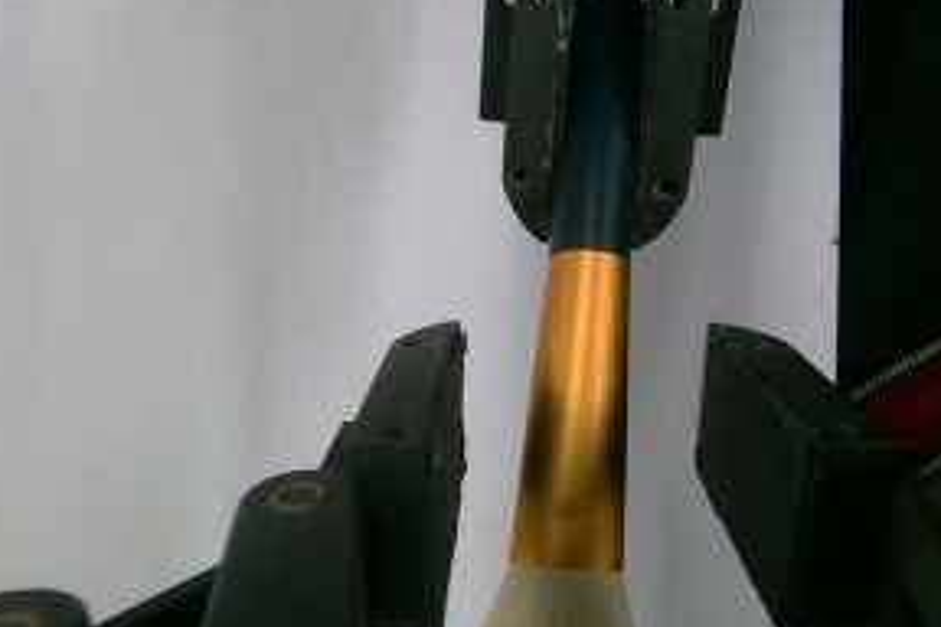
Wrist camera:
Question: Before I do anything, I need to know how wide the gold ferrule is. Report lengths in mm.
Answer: 14 millimetres.

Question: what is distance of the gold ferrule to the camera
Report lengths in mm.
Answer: 98 millimetres.

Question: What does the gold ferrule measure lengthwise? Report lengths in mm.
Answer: 44 millimetres.

